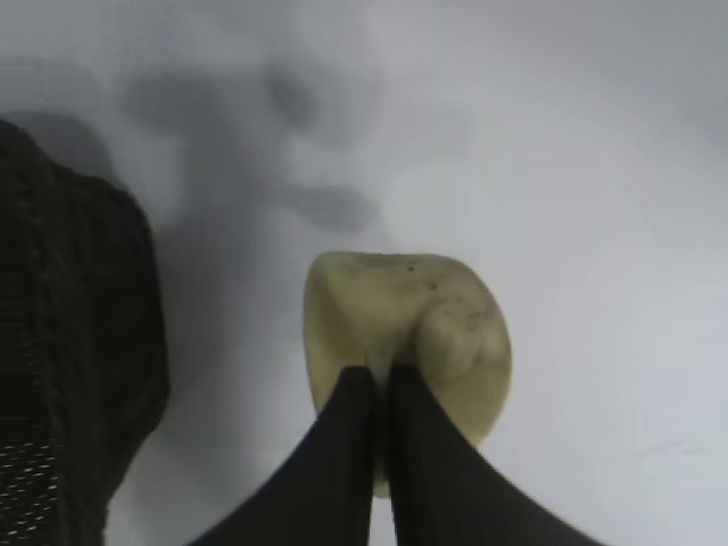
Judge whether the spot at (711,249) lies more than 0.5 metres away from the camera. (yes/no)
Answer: no
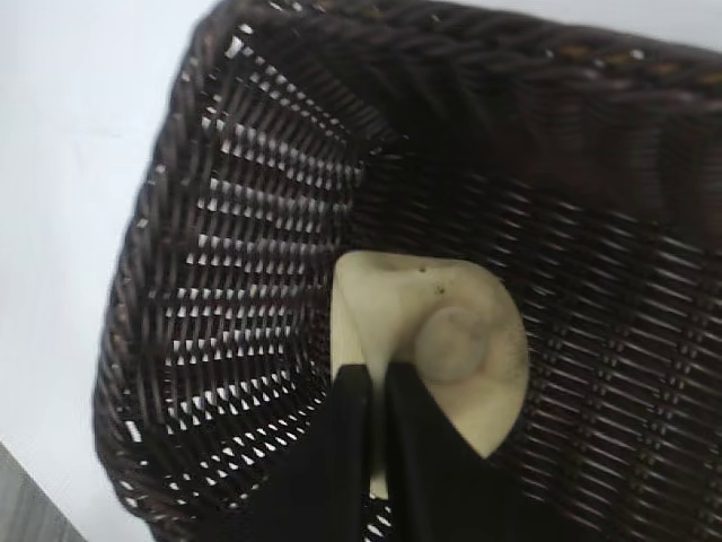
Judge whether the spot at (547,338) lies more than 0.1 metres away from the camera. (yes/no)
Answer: yes
